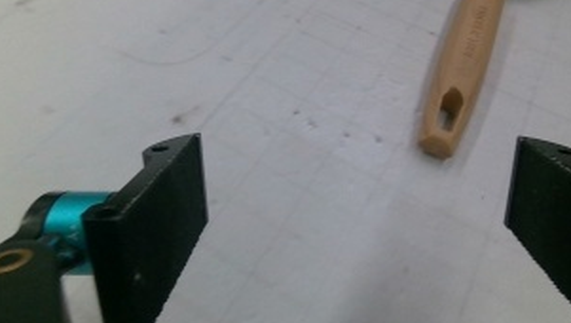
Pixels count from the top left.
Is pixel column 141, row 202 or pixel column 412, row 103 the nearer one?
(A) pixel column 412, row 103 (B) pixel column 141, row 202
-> (B)
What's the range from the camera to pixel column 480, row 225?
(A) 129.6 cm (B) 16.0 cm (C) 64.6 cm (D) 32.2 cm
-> (B)
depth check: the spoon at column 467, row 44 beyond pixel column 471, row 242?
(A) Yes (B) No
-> (A)
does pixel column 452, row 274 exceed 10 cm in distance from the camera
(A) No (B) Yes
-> (B)
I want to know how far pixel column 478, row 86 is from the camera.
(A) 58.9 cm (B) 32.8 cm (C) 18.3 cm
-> (C)
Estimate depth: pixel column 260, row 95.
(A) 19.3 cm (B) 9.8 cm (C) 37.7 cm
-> (A)
